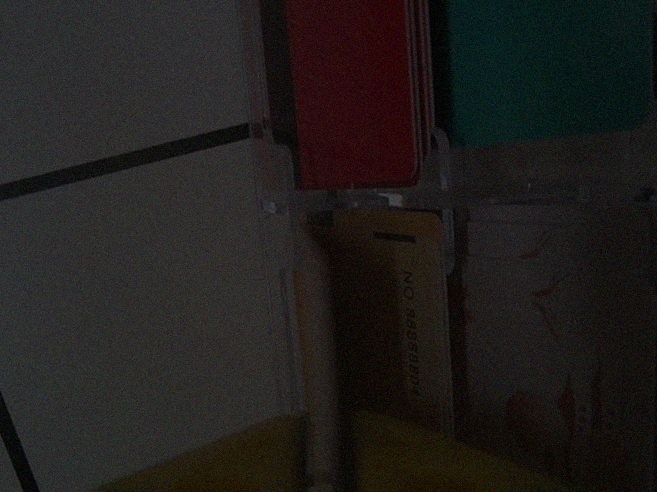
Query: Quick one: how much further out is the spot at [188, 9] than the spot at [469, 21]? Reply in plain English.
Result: 41 millimetres behind.
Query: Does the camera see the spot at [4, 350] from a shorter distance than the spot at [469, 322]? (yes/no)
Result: no
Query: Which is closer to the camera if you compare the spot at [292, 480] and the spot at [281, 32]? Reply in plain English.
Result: The closer one is the spot at [292, 480].
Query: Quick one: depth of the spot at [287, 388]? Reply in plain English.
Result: Roughly 143 millimetres from the viewpoint.
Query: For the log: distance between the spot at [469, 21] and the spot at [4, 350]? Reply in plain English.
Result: About 132 millimetres, straight-line.
